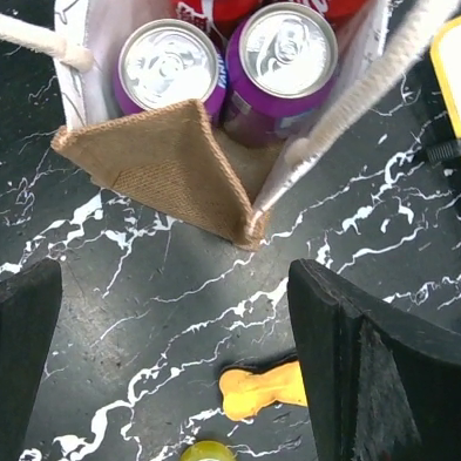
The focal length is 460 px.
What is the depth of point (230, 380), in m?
0.34
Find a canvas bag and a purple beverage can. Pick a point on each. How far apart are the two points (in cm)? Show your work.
Canvas bag: pixel (161, 157), depth ≈ 29.7 cm
Purple beverage can: pixel (282, 58), depth ≈ 25.1 cm
Offset in the image plane ≈ 8.5 cm
Depth offset = 29.7 - 25.1 = 4.6 cm
Distance = √(offset in the image plane² + depth offset²) = √(8.5² + 4.6²) = 9.7 cm
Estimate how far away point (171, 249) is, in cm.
36.0
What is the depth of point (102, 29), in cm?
27.0
